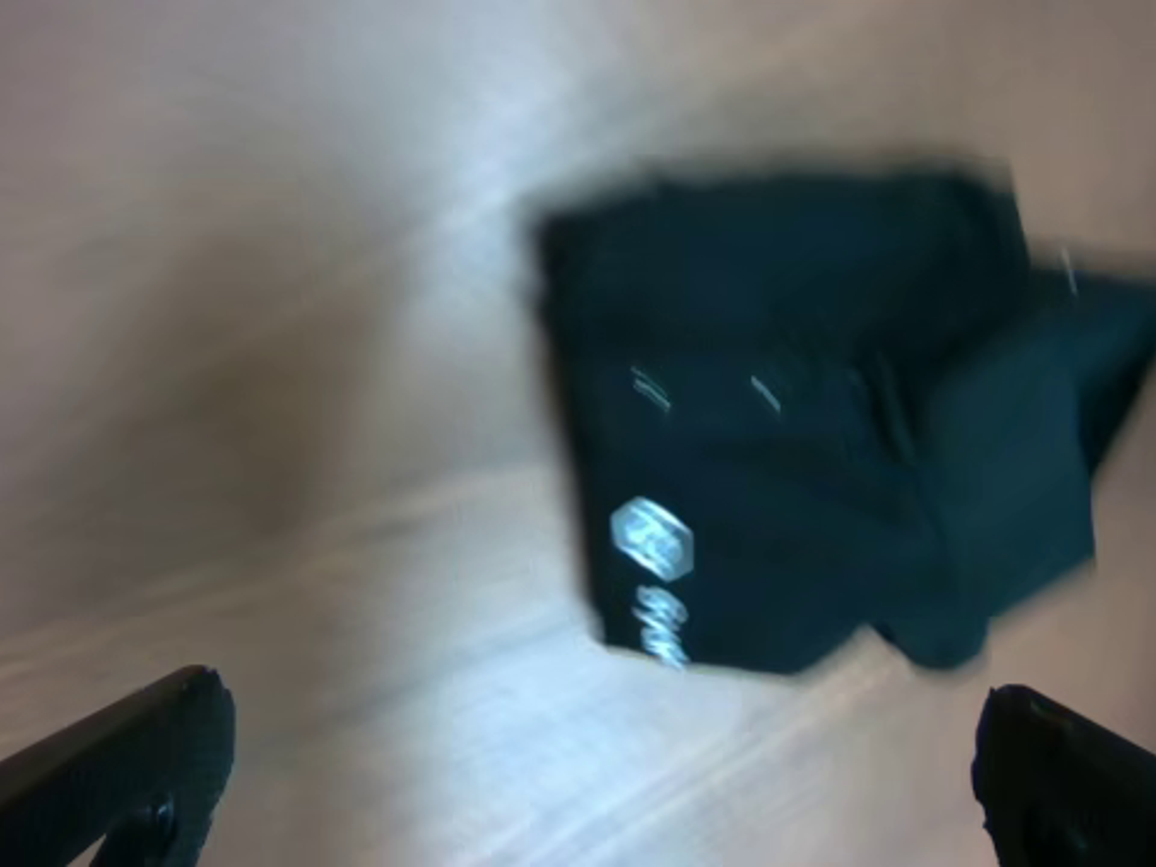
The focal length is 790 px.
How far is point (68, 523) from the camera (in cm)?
26.8
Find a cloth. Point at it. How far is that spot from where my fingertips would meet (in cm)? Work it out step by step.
Where the fingertips would meet: pixel (602, 713), depth ~ 9.5 cm
Cloth: pixel (851, 386), depth ~ 30.6 cm
Forward = object depth - fingertip depth = 30.6 - 9.5 = 21.1 cm
Right of the fingertips ~ 9.5 cm
Down from the fingertips ~ -5.3 cm
Total distance = sqrt(forward**2 + right**2 + down**2) = sqrt(21.1**2 + 9.5**2 + (-5.3)**2) = 23.7 cm
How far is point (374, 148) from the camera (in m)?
0.264
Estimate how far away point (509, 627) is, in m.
0.319
